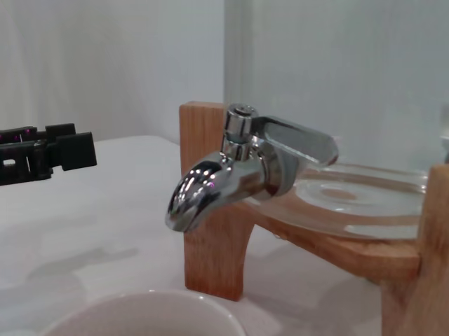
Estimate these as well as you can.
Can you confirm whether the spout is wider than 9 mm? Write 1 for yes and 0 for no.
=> 1
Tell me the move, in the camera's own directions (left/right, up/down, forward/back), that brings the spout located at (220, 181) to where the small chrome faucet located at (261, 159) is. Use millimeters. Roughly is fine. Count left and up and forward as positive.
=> (-19, 10, 9)
